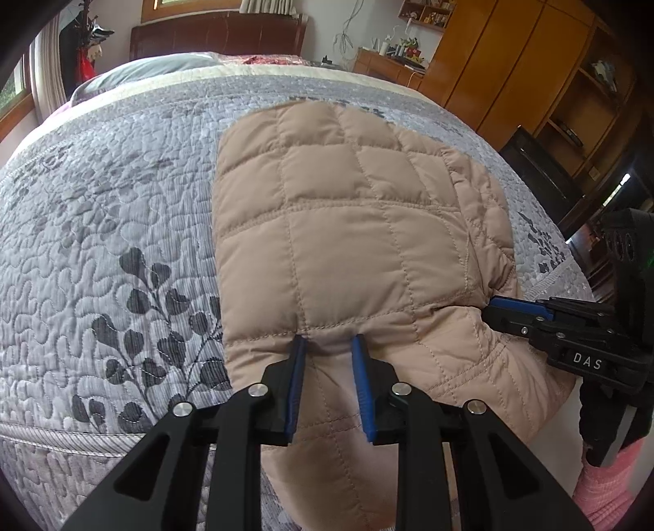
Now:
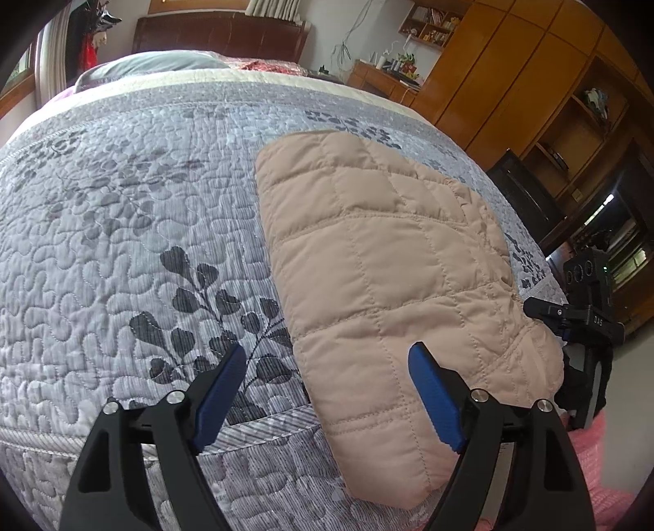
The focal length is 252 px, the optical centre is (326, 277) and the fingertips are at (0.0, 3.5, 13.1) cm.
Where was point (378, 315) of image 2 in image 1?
[309, 334]
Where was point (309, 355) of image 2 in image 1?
[234, 366]
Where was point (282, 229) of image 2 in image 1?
[223, 225]
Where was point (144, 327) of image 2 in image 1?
[103, 329]
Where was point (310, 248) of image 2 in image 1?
[243, 249]
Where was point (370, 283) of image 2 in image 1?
[302, 296]
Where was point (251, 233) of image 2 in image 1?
[208, 226]
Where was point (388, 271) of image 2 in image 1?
[327, 281]
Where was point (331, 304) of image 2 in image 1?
[256, 318]
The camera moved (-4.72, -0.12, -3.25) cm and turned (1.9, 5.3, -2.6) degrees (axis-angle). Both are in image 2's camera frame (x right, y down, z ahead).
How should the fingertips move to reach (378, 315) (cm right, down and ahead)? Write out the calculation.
In image 1: (309, 334)
Lens distortion: small
Corrected for the turn = (309, 334) rotated by (-1.9, -5.3, 2.6) degrees = (282, 342)
Shift in x = 282 − 378 = -96 px
Pixels from centre = 282 − 326 = -44 px
Depth = (focal length × move right − pixels from centre × move ahead) ÷ shift = (252 × (-4.72) − (-44) × (-3.25)) ÷ (-96) = (-1189.44 − 143) ÷ (-96) = -1332.44 ÷ (-96) = 13.9 cm
Right of the camera = (x − centre x) × depth ÷ focal length = (378 − 326) × 13.9 ÷ 252 = 2.9 cm
Down from the camera = (y − centre y) × depth ÷ focal length = (315 − 277) × 13.9 ÷ 252 = 2.1 cm
Offset = (right, down, depth) − fingertips = (2.9, 2.1, 13.9) − (0.0, 3.5, 13.1) = (2.9, -1.4, 0.8) cm
Would the fingertips close on that exact spot? maybe
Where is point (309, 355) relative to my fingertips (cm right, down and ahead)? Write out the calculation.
In image 1: (234, 366)
Lens distortion: small
Corrected for the turn = (234, 366) rotated by (-1.9, -5.3, 2.6) degrees = (201, 374)
Shift in x = 201 − 309 = -108 px
Pixels from centre = 201 − 326 = -125 px
Depth = (focal length × move right − pixels from centre × move ahead) ÷ shift = (252 × (-4.72) − (-125) × (-3.25)) ÷ (-108) = (-1189.44 − 406.25) ÷ (-108) = -1595.69 ÷ (-108) = 14.8 cm
Right of the camera = (x − centre x) × depth ÷ focal length = (309 − 326) × 14.8 ÷ 252 = -1.0 cm
Down from the camera = (y − centre y) × depth ÷ focal length = (355 − 277) × 14.8 ÷ 252 = 4.6 cm
Offset = (right, down, depth) − fingertips = (-1.0, 4.6, 14.8) − (0.0, 3.5, 13.1) = (-1.0, 1.1, 1.7) cm
Would the fingertips close on that exact spot? maybe
